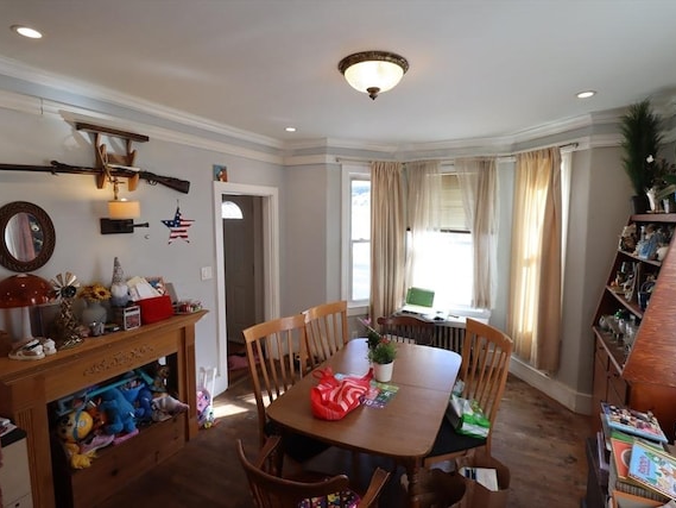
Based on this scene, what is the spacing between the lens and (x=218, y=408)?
320 cm

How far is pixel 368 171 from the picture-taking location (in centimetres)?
401

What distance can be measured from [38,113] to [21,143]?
20cm

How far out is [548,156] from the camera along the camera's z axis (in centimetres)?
321

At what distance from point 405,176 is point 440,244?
850 millimetres

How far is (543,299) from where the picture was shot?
325 centimetres

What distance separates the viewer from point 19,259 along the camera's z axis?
202cm

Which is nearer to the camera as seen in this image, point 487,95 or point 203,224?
point 487,95

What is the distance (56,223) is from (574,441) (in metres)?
3.80

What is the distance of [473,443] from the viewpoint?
180 centimetres

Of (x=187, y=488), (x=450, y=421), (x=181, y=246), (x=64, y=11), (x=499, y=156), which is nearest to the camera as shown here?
(x=64, y=11)

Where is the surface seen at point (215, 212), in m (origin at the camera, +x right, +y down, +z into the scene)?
(-1.08, -0.37, 3.25)

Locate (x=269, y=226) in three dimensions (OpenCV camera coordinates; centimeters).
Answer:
(-74, -29, 394)

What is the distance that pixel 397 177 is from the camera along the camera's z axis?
13.2 feet

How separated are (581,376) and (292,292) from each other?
2.83 m

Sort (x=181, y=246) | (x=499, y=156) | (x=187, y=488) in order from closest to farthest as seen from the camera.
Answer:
(x=187, y=488) → (x=181, y=246) → (x=499, y=156)

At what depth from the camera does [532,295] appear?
3420 millimetres

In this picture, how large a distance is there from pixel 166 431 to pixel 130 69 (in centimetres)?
231

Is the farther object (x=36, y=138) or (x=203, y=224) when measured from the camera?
(x=203, y=224)

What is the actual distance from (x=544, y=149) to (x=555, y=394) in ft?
7.18

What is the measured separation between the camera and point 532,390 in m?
3.48

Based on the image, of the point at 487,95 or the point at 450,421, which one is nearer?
the point at 450,421

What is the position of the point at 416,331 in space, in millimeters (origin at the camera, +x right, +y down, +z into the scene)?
(778, 765, 3639)
